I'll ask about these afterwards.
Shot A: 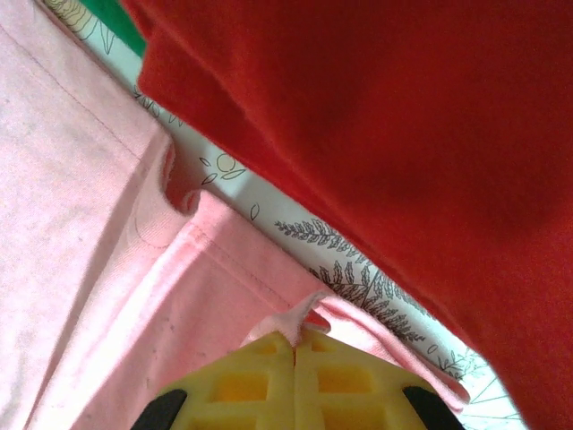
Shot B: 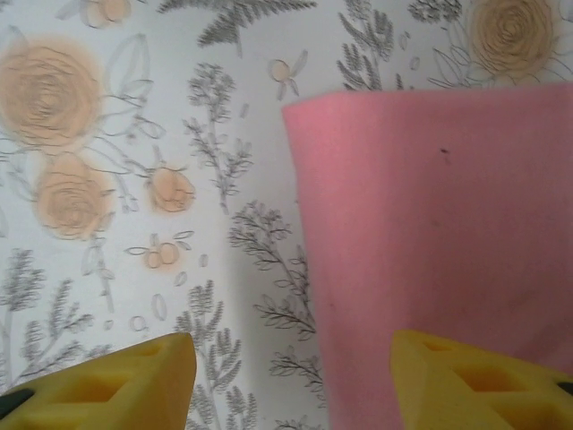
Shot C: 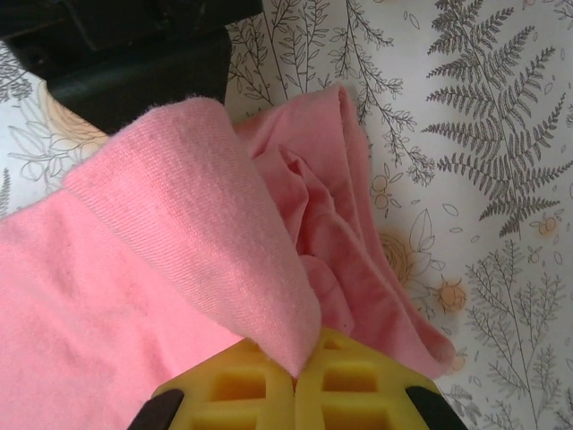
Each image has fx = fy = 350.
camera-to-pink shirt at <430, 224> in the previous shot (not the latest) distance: 5 inches
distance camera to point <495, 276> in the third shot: 9 inches
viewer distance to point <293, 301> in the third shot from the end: 6 inches
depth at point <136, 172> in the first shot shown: 6 inches
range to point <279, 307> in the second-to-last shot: 6 inches
